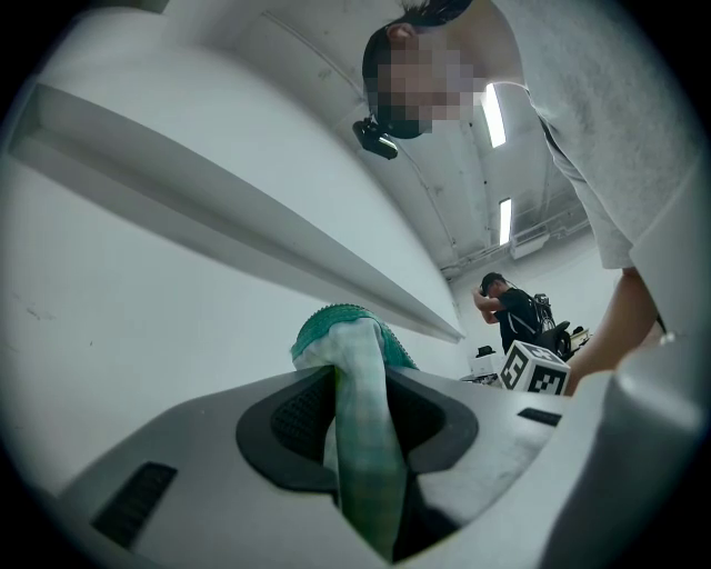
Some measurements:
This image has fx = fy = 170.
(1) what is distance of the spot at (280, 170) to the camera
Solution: 478 millimetres from the camera.
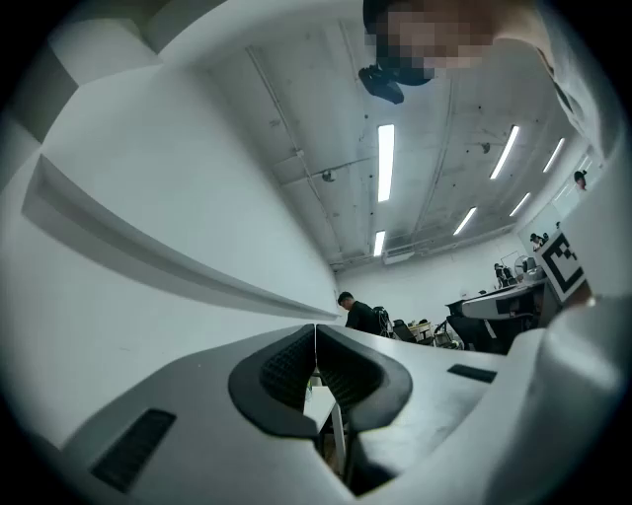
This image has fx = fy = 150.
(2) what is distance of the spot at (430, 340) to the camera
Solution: 2475 millimetres from the camera.
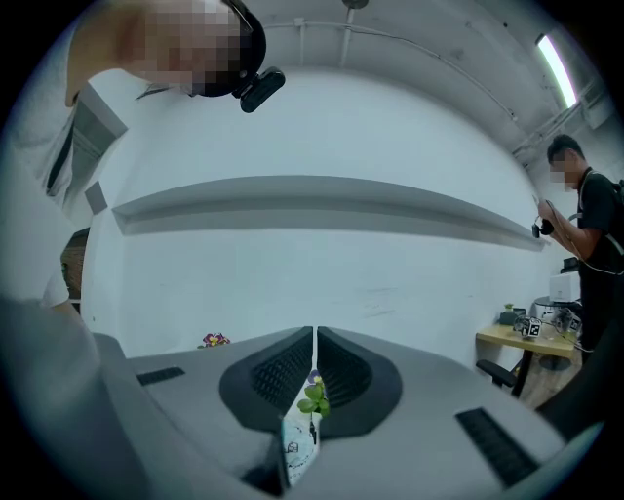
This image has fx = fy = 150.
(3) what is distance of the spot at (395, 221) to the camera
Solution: 672 millimetres from the camera.
